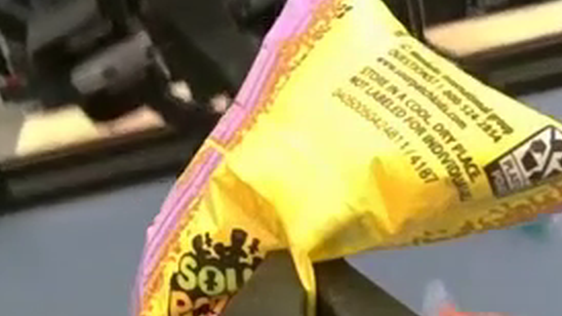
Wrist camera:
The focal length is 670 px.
- What's the range from the camera to the spot at [124, 228]? (in inches)
- The camera depth at the spot at [124, 228] is 20.5 inches.
- Tell me how far into the scene the spot at [249, 27] sits, measured from the camera. (in inches)
- The spot at [249, 27] has a depth from the camera of 10.4 inches.
- Which one is more in the foreground, the spot at [74, 181] or the yellow packet at pixel [376, 156]?
- For the spot at [74, 181] versus the yellow packet at pixel [376, 156], closer to the camera is the yellow packet at pixel [376, 156].
- Check whether the distance from the camera to the spot at [558, 93] is below 10 inches. Answer yes or no.
- No
- How far off is the spot at [85, 175] from whoever took this picture? (in inches)
- The camera sees the spot at [85, 175] at a depth of 22.7 inches.
- At what distance from the camera does the spot at [91, 253] appear? (in inches)
- From the viewpoint of this photo, the spot at [91, 253] is 19.7 inches away.
- How far does the camera sit from the spot at [288, 280]? (in inches)
- The distance from the camera to the spot at [288, 280] is 3.7 inches.
- Work out how far the yellow packet at pixel [376, 156] is from the spot at [91, 253]. (in inches)
- The real-world distance between the yellow packet at pixel [376, 156] and the spot at [91, 253] is approximately 17.3 inches.
